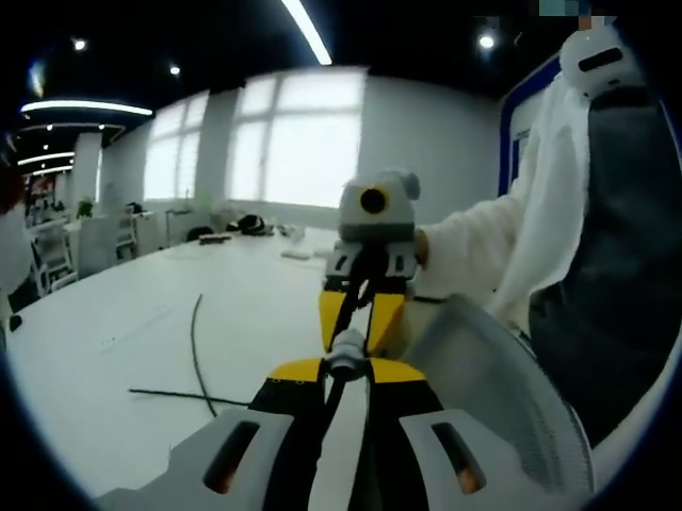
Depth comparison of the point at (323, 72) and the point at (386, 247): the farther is the point at (323, 72).
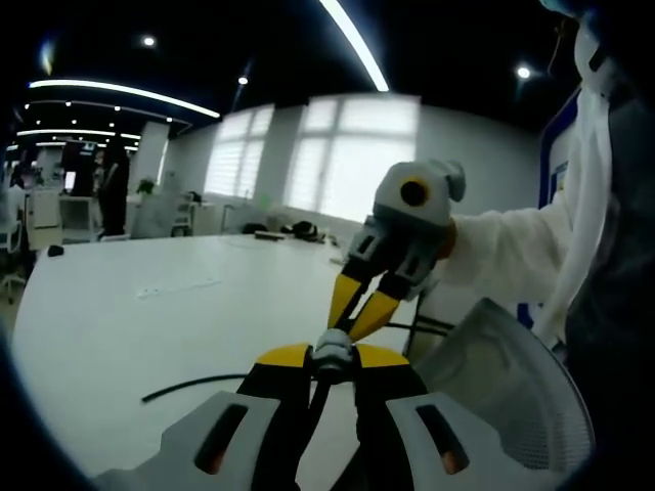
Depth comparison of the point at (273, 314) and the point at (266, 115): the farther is the point at (266, 115).
